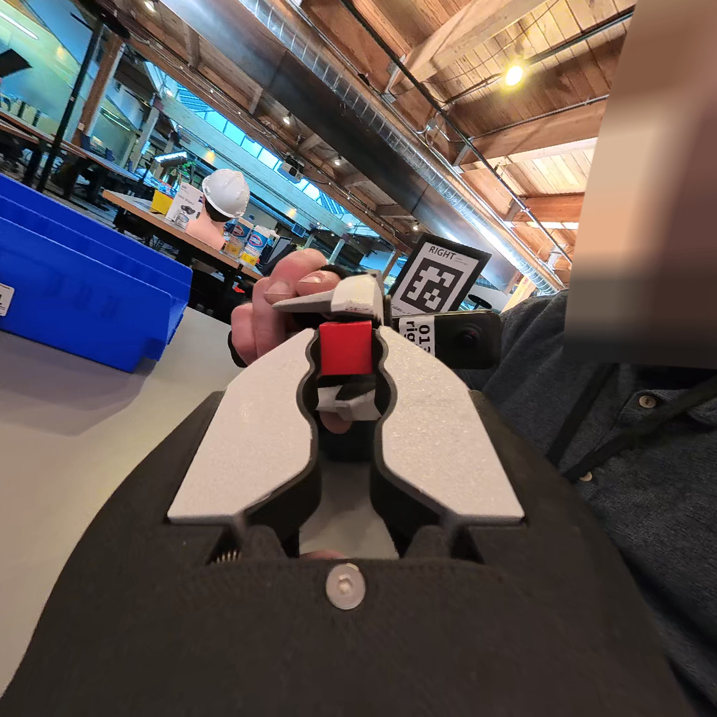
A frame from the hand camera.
How much distance separates the camera from the spot at <405, 473>?
A) 70 millimetres
B) 35 millimetres
C) 139 millimetres
-> A
depth from camera for the spot at <72, 380>
A) 412 millimetres
B) 290 millimetres
C) 203 millimetres
D) 587 millimetres
-> B
What is the distance between the camera and the spot at <404, 176>?
A) 1454 millimetres
B) 2493 millimetres
C) 4273 millimetres
D) 848 millimetres
-> C
Need the farther of the spot at <580, 502> and the spot at <314, 69> from the camera.
A) the spot at <314, 69>
B) the spot at <580, 502>
-> A
Estimate depth: the spot at <104, 514>.
A) 28 millimetres
B) 60 millimetres
C) 129 millimetres
-> B
Estimate how far from the lens the spot at <207, 279> is.
A) 9955 millimetres
B) 2277 millimetres
C) 1089 millimetres
D) 4761 millimetres
-> B
